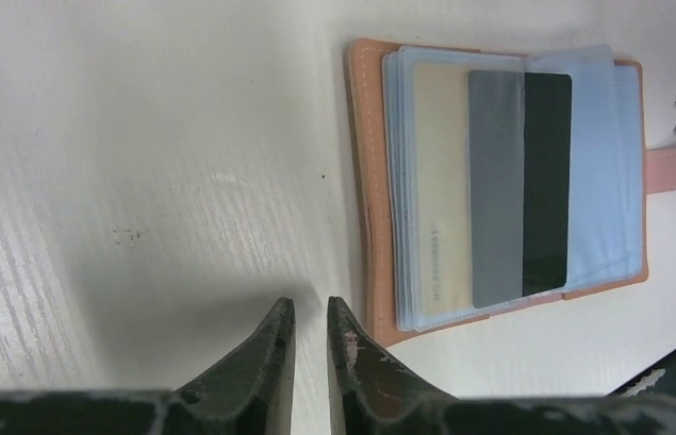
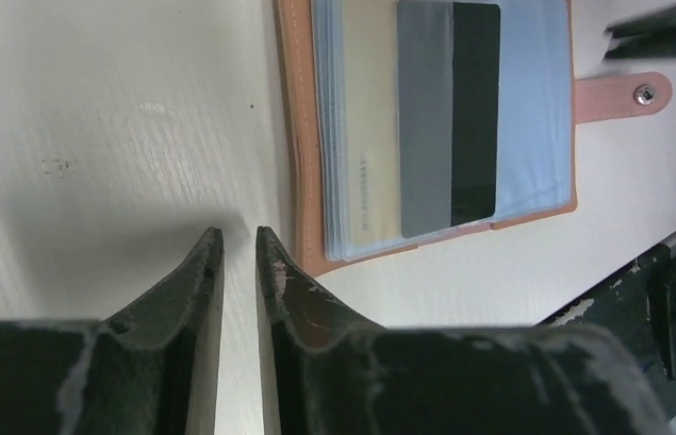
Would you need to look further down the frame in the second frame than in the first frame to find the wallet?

no

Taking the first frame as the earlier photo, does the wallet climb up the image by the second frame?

yes

